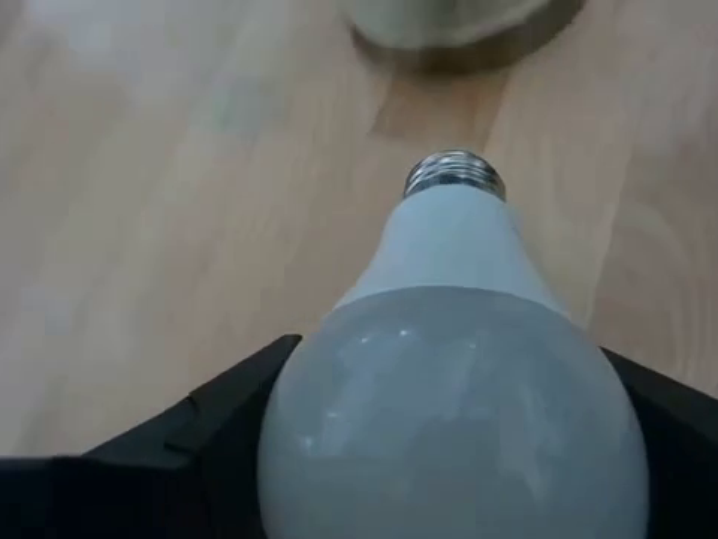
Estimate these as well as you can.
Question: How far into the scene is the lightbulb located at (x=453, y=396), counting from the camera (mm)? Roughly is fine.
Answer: 59 mm

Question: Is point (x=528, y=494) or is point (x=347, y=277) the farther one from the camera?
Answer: Point (x=347, y=277)

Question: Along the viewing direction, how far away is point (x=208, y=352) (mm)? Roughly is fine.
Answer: 164 mm

